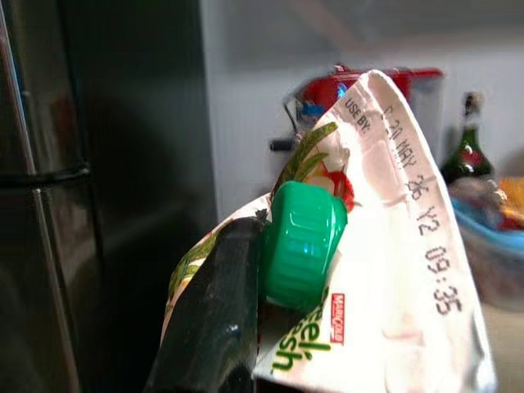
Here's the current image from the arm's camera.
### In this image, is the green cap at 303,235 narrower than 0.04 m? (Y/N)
Y.

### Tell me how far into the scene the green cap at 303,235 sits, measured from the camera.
Approx. 7 cm.

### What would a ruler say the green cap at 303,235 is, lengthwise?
Approx. 3 cm.

